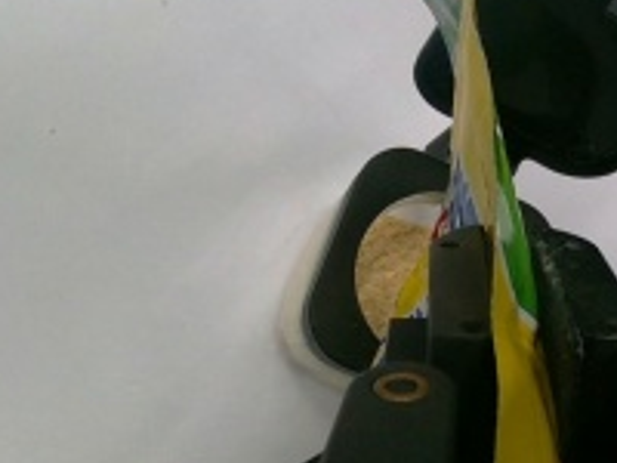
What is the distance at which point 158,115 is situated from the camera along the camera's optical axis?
28.8cm

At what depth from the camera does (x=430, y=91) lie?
0.665ft

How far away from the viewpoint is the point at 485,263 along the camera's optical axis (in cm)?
9.7

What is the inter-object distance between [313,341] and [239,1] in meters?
0.169

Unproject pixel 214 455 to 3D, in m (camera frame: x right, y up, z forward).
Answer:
(-0.035, -0.086, 0.264)

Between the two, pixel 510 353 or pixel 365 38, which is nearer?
pixel 510 353

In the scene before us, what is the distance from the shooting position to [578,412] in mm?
76

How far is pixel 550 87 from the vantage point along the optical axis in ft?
0.610

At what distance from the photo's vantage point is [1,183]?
0.273 m

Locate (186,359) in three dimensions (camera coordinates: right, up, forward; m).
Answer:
(-0.046, -0.050, 0.270)

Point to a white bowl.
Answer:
[310, 353]

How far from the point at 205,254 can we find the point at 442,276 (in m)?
0.193

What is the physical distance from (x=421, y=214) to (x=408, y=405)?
0.486 ft

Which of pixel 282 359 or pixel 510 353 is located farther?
pixel 282 359

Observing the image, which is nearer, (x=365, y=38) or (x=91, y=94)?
(x=91, y=94)

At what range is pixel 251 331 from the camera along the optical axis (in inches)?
10.87

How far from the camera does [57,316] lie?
0.266 meters

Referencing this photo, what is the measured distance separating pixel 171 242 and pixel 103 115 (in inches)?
2.20
